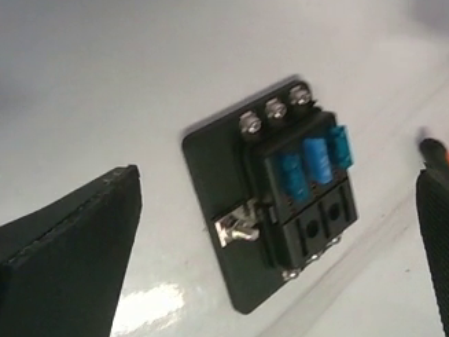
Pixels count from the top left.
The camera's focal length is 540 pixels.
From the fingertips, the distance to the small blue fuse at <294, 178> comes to 6.8cm.
